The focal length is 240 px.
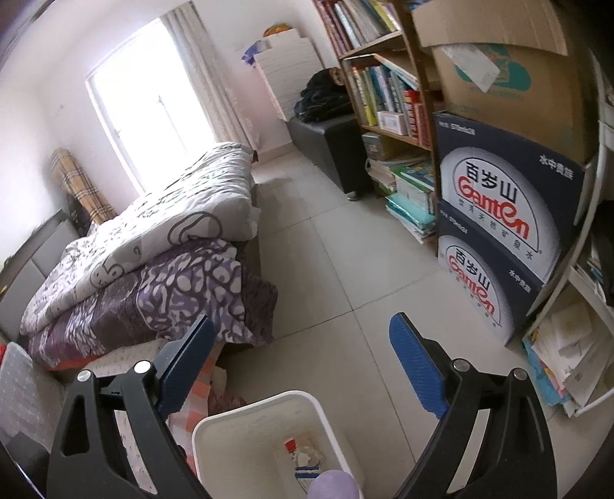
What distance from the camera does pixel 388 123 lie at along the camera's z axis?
66.2cm

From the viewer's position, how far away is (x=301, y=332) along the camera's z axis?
690 mm

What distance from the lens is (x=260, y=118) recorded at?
2020 mm

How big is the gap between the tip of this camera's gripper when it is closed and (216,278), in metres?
0.411

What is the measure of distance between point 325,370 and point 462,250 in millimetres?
476

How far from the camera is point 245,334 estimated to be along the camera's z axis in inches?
19.20

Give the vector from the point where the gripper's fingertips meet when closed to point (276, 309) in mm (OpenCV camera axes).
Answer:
(-88, 152, 664)

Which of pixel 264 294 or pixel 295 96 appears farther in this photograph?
pixel 295 96

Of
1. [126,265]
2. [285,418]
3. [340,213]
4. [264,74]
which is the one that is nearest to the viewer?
[285,418]

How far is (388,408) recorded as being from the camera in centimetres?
43.6

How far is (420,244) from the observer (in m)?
0.773

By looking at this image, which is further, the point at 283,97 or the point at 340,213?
the point at 283,97

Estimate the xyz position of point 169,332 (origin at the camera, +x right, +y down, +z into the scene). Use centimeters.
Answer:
(-33.4, 19.6, 50.4)

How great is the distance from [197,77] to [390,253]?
2288mm

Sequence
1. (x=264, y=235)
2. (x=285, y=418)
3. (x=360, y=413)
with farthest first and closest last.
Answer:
(x=264, y=235)
(x=360, y=413)
(x=285, y=418)

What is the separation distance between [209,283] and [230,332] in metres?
0.117

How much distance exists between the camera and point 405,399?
0.436 metres

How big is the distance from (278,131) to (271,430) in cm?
238.5

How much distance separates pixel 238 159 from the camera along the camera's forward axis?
3.732ft

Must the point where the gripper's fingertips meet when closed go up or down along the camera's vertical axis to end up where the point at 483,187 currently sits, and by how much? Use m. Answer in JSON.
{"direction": "up", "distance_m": 0.172}

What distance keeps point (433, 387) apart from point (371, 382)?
52.7 cm

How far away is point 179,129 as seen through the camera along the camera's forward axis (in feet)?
6.516

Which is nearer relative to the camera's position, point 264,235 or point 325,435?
point 325,435

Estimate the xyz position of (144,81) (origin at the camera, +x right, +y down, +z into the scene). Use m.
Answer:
(-1.669, -1.832, 1.561)

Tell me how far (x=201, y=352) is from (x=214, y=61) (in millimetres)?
2509

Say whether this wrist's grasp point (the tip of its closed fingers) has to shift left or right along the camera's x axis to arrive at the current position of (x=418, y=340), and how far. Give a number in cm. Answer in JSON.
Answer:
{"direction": "right", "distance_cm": 4.6}

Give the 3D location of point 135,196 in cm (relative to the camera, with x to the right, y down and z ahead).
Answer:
(-195.0, -67.3, 220.6)
